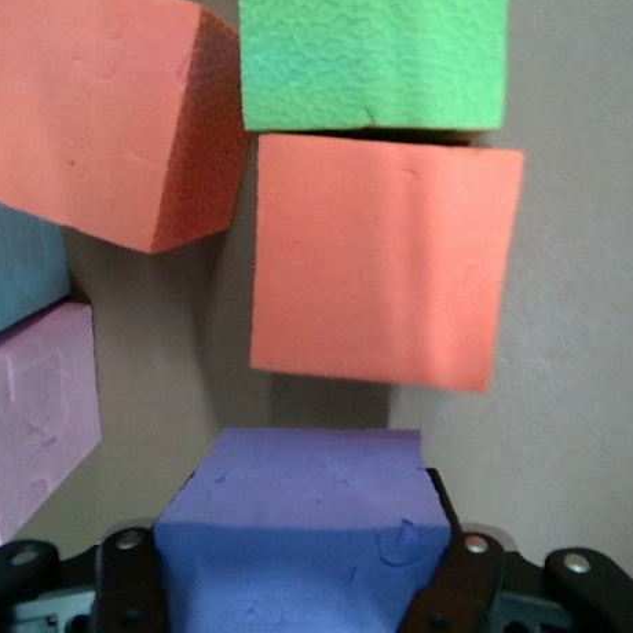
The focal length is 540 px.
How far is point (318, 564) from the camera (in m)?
0.113
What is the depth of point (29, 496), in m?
0.176
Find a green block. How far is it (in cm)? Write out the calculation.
Position in the image: (344, 48)
Edges: (241, 52), (505, 52)
Apparent span = 505 - 241 = 264 px
Physical span: about 5.8 cm
Depth = focal length * physical span / apparent span = 540 * 5.8 / 264 = 11.9 cm
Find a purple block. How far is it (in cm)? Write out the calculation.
Position in the image: (299, 530)
Edges: (156, 530), (449, 530)
Apparent span = 449 - 156 = 293 px
Physical span: about 6.2 cm
Depth = focal length * physical span / apparent span = 540 * 6.2 / 293 = 11.4 cm
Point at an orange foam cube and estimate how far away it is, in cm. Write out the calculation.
Position in the image: (384, 237)
Edges: (258, 252), (503, 271)
Apparent span = sqrt((503 - 258)^2 + (271 - 252)^2) = 246 px
Physical span: about 5.9 cm
Depth = focal length * physical span / apparent span = 540 * 5.9 / 246 = 13.0 cm
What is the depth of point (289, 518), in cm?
11.7
